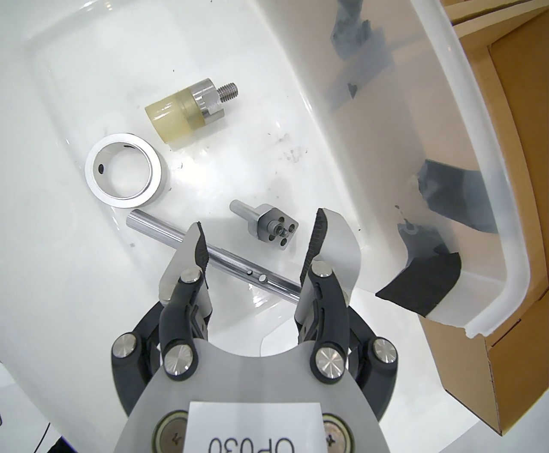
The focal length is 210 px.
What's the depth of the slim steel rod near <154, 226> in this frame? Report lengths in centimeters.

15.7

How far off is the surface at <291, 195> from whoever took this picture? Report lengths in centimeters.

17.5

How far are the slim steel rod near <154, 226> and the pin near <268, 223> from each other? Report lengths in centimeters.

8.7

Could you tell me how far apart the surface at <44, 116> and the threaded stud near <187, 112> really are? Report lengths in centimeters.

11.3

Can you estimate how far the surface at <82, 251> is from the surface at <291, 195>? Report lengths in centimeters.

16.8

